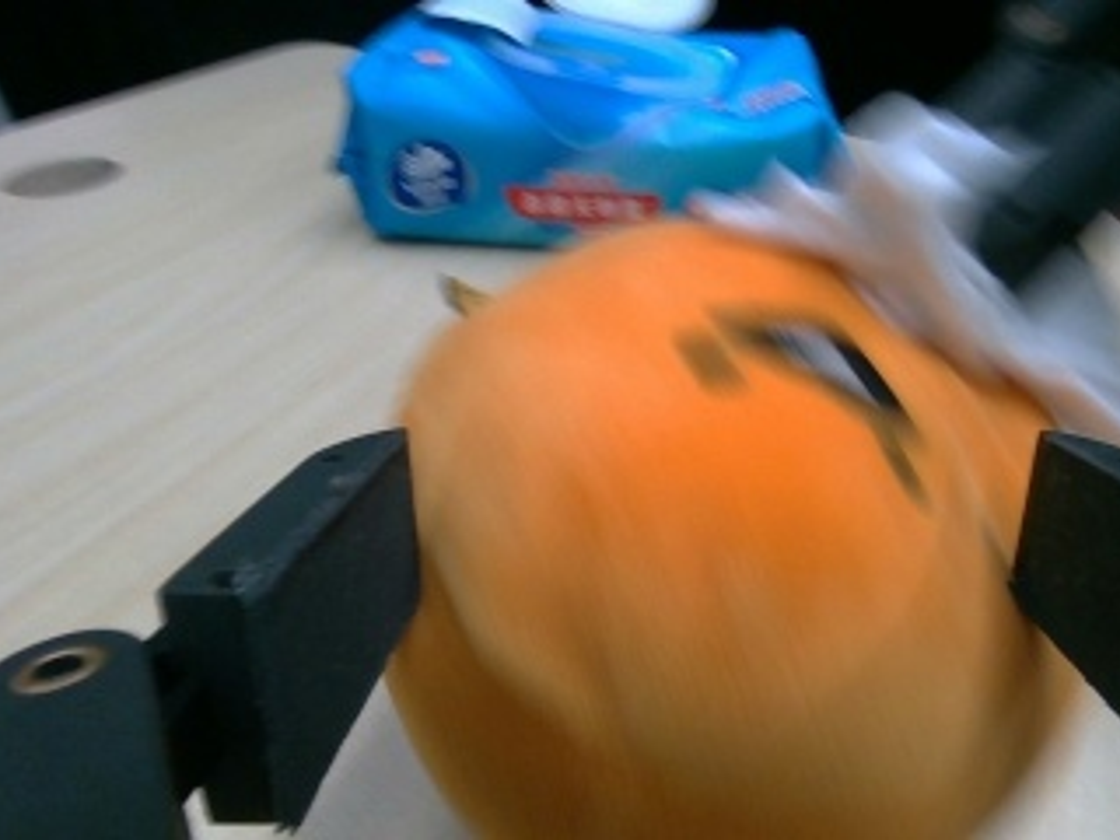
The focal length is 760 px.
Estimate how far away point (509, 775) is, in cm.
8.6
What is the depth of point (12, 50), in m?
1.608
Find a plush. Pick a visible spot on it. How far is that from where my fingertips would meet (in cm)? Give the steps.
Where the fingertips would meet: at (715, 470), depth: about 11.4 cm
Plush: at (719, 652), depth: about 8.9 cm
Ahead = object depth - fingertip depth = 8.9 - 11.4 = -2.5 cm
Right of the fingertips: about -0.2 cm
Down from the fingertips: about 2.0 cm
Straight-line distance = sqrt(ahead^2 + right^2 + down^2) = sqrt((-2.5)^2 + (-0.2)^2 + 2.0^2) = 3.2 cm
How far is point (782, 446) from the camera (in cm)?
10.0
